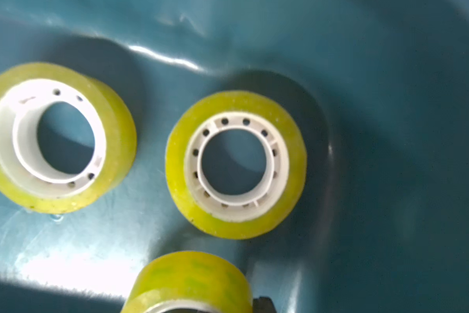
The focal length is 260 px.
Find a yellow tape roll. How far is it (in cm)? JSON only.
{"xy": [30, 86], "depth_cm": 8.5}
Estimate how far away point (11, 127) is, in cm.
8.9
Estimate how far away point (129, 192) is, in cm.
10.5
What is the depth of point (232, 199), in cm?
10.0
